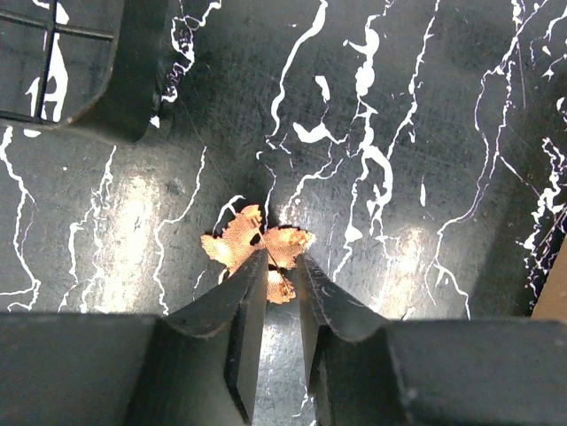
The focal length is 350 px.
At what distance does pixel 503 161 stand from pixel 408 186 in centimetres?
5.2

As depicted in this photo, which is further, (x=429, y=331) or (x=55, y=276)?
(x=55, y=276)

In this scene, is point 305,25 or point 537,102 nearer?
point 305,25

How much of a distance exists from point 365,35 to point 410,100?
0.04 m

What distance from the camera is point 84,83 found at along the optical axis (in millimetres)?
136

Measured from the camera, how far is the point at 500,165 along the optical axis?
170mm

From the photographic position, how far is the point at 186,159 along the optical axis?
0.480 ft

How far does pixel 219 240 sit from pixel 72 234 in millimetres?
61

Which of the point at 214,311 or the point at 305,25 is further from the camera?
the point at 305,25

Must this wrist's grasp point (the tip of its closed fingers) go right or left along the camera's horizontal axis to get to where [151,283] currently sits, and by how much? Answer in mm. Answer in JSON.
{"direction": "left", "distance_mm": 56}

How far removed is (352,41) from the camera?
0.497ft

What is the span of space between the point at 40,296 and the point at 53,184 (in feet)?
0.16

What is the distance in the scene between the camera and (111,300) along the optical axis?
0.486 ft

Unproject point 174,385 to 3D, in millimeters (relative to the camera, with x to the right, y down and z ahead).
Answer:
(-16, 25, 50)

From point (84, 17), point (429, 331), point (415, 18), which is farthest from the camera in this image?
point (415, 18)

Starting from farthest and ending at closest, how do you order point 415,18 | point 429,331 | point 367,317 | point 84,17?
point 415,18
point 84,17
point 367,317
point 429,331

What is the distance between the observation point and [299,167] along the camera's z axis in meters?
0.15

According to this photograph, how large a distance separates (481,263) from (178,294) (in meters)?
0.15

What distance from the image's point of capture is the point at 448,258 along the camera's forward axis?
0.17 metres

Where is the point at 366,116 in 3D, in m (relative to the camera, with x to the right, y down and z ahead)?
(0.037, -0.045, 0.156)

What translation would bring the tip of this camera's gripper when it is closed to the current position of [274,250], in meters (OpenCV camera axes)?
(-0.003, -0.004, 0.006)

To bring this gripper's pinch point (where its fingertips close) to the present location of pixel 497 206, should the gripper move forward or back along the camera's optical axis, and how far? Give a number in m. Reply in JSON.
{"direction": "forward", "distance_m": 0.023}

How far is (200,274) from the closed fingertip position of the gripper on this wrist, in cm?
3.6

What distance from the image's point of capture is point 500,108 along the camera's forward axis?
16.6 centimetres

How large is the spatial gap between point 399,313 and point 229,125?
121 mm

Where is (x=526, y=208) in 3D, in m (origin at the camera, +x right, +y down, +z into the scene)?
(0.124, -0.004, 0.175)

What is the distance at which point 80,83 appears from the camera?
0.447ft
